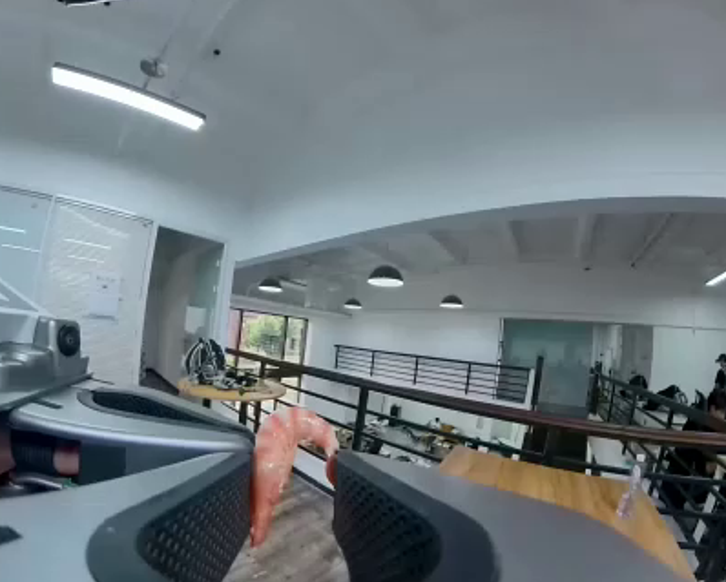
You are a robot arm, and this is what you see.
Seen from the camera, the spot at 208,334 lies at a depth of 2.99m.
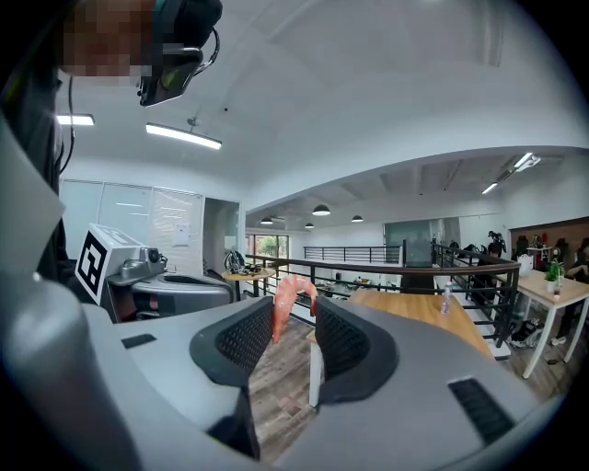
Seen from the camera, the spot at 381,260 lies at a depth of 5.87m.
